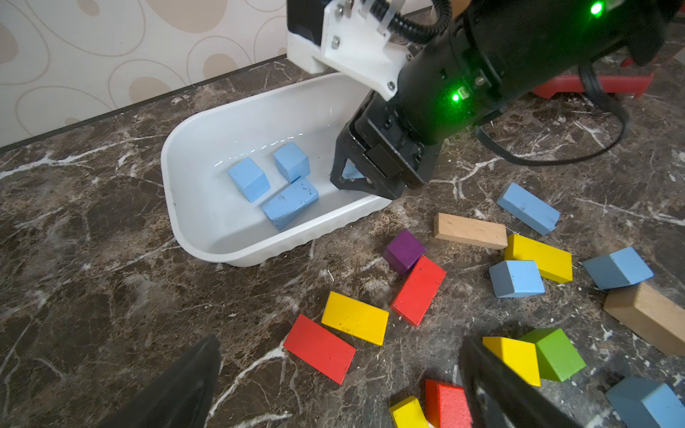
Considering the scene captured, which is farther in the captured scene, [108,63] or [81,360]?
[108,63]

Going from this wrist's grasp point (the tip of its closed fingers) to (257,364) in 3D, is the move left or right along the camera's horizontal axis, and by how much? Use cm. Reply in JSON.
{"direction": "left", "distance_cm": 7.6}

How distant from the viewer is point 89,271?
0.249m

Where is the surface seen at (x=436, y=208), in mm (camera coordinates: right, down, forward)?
(117, -6, 292)

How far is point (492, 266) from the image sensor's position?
256 millimetres

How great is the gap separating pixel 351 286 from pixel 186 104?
0.340 m

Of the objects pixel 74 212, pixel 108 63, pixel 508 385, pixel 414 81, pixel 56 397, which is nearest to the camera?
pixel 508 385

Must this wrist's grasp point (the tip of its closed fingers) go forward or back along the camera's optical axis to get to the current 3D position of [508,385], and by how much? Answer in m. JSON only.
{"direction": "back", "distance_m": 0.026}

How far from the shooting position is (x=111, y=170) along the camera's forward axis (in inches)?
11.84

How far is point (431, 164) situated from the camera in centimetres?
17.9

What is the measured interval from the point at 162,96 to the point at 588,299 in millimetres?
607

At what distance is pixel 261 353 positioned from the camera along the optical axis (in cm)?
22.3

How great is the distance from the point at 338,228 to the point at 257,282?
100 millimetres

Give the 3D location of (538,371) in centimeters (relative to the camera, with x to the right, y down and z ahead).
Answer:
(16.5, 12.3, 19.9)

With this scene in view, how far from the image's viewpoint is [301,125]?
0.318m

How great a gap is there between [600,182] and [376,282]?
329 mm

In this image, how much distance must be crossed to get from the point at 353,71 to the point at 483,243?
0.218 m

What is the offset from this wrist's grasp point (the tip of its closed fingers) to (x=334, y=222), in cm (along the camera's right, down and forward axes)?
(-0.6, -4.2, 14.5)

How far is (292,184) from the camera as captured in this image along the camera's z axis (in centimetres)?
28.0

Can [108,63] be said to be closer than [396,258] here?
No

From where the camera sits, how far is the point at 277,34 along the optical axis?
16.15 inches

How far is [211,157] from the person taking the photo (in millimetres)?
297

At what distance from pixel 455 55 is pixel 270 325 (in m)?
0.247

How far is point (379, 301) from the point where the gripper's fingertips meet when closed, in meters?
0.159

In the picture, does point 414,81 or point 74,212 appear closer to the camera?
point 414,81

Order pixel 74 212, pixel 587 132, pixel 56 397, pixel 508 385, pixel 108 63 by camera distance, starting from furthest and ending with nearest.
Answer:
pixel 587 132
pixel 108 63
pixel 74 212
pixel 56 397
pixel 508 385

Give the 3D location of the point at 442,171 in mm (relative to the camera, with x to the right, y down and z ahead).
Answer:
(134, -52, 315)
